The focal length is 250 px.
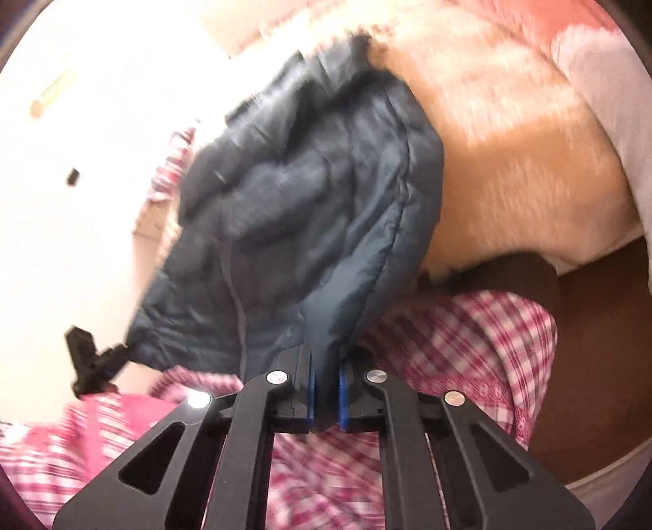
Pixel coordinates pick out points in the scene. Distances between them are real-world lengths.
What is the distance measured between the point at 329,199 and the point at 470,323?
0.159 metres

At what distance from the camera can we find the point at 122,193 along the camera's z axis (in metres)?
1.540

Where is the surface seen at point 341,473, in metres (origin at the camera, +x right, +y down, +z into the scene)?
(0.011, 0.132, 0.123)

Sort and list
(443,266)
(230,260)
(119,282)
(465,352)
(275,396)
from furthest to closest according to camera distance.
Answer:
(119,282)
(230,260)
(443,266)
(465,352)
(275,396)

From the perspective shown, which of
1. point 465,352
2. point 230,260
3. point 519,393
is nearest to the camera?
point 519,393

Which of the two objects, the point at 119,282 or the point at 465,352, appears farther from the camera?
the point at 119,282

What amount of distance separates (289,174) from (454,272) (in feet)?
0.665

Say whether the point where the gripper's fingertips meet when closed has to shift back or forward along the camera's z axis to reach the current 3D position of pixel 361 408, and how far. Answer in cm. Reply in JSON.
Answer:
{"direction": "back", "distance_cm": 5.8}

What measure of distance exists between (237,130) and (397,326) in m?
0.403

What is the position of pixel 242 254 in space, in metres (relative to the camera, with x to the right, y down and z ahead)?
(-0.097, -0.017, 0.289)

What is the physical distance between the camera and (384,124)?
20.2 cm

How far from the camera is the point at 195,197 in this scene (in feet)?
1.355

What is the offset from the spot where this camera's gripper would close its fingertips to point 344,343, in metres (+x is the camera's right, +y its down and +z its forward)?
(0.007, -0.006, -0.028)

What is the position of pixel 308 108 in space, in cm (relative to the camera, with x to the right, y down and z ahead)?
(-2.0, -21.2, 28.5)

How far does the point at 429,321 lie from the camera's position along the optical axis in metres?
0.164

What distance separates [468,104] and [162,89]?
3.344 m

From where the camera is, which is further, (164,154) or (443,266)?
(164,154)

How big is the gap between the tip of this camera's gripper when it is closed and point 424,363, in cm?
7.4

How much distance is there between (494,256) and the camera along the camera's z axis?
0.193 metres

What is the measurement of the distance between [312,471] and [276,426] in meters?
0.106

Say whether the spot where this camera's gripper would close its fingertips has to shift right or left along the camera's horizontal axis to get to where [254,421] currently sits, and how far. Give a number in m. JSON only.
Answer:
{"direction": "left", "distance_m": 0.020}

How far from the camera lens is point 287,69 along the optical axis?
407 mm

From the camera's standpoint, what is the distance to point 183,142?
158.9 cm

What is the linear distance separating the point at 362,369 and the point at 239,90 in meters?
1.047

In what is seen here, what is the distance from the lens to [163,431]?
5.1 centimetres

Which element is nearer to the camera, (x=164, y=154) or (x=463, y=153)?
(x=463, y=153)

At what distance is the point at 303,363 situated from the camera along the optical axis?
0.093 metres
